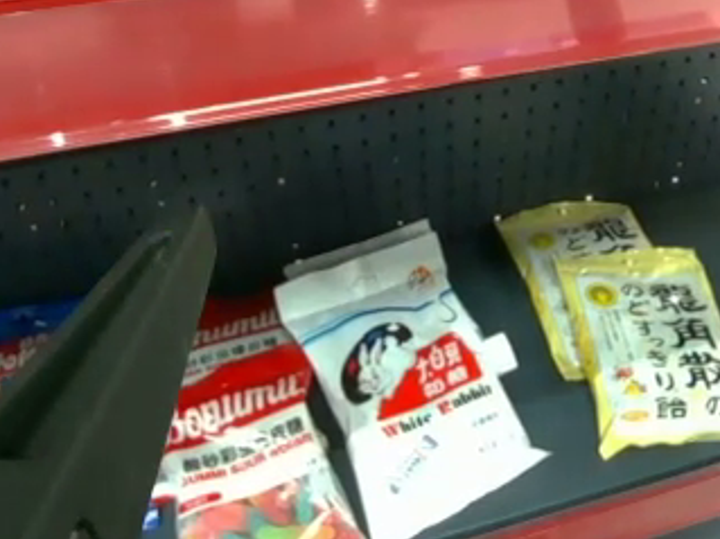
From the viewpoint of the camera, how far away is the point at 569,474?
523mm

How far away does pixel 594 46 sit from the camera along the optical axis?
0.221 m

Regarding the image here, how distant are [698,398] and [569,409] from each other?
0.097 metres

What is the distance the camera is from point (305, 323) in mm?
580

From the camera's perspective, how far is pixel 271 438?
20.58 inches

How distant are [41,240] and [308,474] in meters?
0.287

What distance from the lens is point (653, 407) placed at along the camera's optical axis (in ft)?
1.745

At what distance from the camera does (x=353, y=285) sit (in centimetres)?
59.2

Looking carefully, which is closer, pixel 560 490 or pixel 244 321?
pixel 560 490

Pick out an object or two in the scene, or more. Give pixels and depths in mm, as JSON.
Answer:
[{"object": "snack bags", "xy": [402, 411], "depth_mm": 534}]

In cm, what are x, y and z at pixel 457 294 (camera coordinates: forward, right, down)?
(64.8, 8.8, 2.3)

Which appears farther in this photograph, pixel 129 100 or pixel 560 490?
pixel 560 490

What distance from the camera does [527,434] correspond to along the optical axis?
54.9cm

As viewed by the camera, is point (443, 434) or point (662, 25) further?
point (443, 434)

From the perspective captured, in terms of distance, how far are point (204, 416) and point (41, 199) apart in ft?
0.691

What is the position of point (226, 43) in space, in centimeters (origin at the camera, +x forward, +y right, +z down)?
(20.8, -3.5, -6.2)

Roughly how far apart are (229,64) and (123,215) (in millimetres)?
434

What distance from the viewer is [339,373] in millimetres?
550
